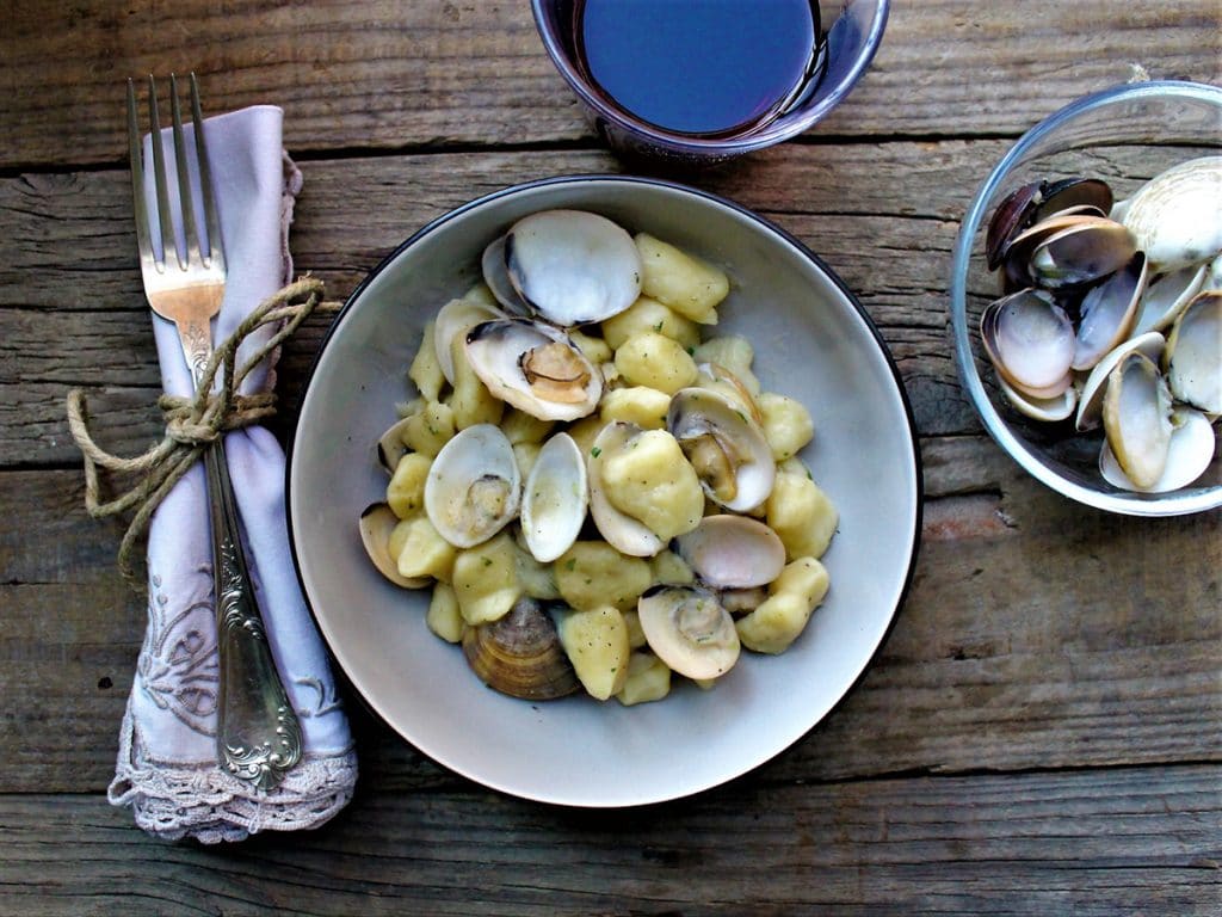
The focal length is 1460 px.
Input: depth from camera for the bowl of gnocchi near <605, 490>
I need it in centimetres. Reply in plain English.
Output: In this image, the depth of the bowl of gnocchi near <605, 490> is roughly 40.3 cm.
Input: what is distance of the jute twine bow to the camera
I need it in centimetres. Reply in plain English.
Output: From the lens, the jute twine bow is about 41.5 cm away.
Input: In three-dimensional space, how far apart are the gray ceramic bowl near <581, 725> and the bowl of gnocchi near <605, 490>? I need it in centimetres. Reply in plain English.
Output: From the gray ceramic bowl near <581, 725> to the bowl of gnocchi near <605, 490> it is 7.4 cm.
